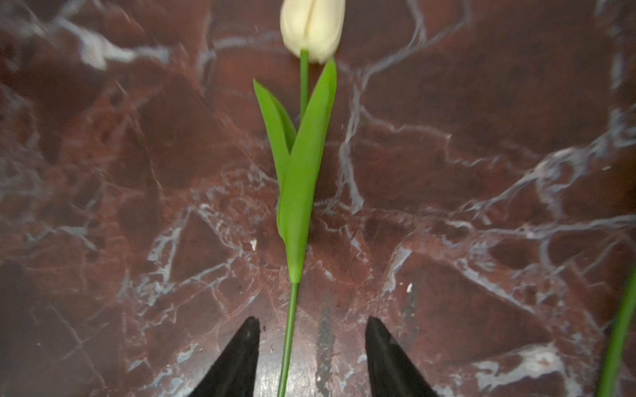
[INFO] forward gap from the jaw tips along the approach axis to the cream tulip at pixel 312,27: 9 centimeters.
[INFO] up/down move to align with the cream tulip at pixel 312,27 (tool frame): Up: 11 centimeters.
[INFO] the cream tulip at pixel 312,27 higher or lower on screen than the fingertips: Higher.
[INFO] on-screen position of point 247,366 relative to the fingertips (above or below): Below.
